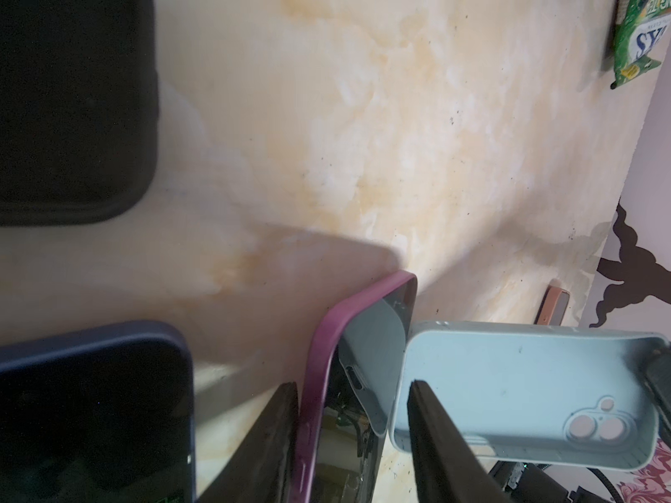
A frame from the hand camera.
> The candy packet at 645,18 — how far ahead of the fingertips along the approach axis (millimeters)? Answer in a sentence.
Ignoring sideways offset, the candy packet at 645,18 is ahead of the fingertips along the gripper's pointing direction by 236 mm.
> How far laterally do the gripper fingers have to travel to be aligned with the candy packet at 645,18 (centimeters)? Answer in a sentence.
Lining my fingers up with the candy packet at 645,18 takes a sideways move of 26.1 cm right.
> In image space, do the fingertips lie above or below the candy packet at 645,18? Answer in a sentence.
In the photo, the fingertips are below the candy packet at 645,18.
